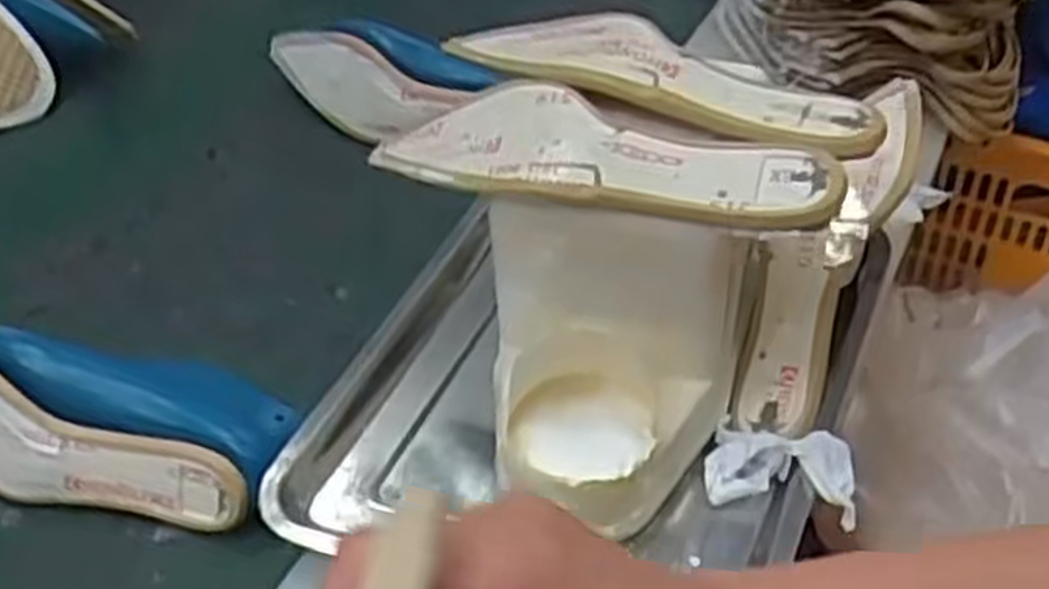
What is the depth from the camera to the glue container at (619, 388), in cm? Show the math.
Opposite edges: (615, 210), (615, 539)
Actual span across the line of sight ≈ 17.3 cm
Span in the image = 539 - 210 = 329 px
Focal length ≈ 1140 px
Depth = focal length × actual span / span in the image = 1140 × 17.3 / 329 = 59.9 cm
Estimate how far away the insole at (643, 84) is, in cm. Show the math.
Opposite edges: (459, 36), (870, 156)
Actual span across the line of sight ≈ 23.5 cm
Span in the image = √((870 - 459)² + (156 - 36)²) = 428 px
Depth = focal length × actual span / span in the image = 1140 × 23.5 / 428 = 62.6 cm
